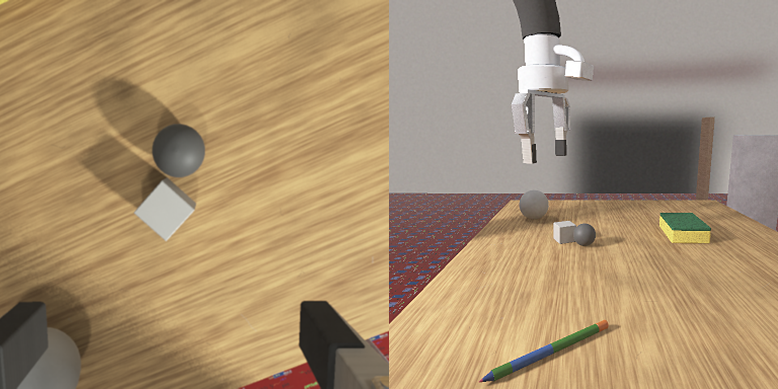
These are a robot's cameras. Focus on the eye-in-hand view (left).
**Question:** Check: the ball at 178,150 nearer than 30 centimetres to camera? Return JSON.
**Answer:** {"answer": true}

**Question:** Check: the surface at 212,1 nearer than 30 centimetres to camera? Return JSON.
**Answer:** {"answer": true}

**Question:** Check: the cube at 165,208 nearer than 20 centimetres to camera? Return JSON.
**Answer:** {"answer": false}

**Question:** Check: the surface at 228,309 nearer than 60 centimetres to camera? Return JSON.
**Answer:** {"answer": true}

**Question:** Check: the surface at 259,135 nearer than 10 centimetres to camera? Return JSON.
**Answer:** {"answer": false}

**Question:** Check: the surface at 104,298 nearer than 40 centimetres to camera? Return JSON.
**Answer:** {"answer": true}

